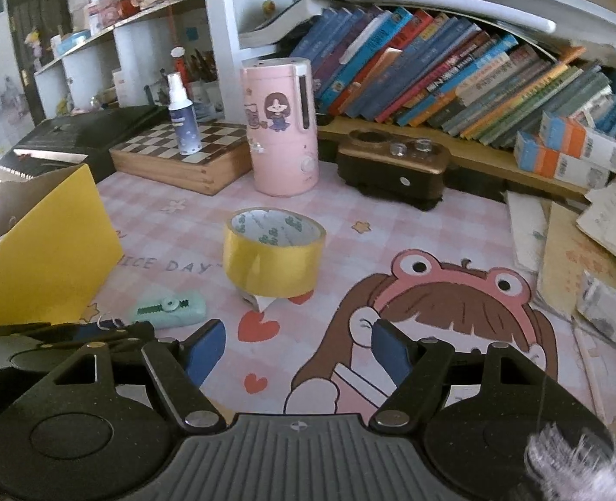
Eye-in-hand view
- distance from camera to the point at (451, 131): 0.428 metres
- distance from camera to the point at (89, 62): 0.788 metres
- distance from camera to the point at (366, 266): 0.292 metres
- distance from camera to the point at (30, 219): 0.193 metres
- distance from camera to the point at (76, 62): 0.742 metres
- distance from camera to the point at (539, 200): 0.350 metres
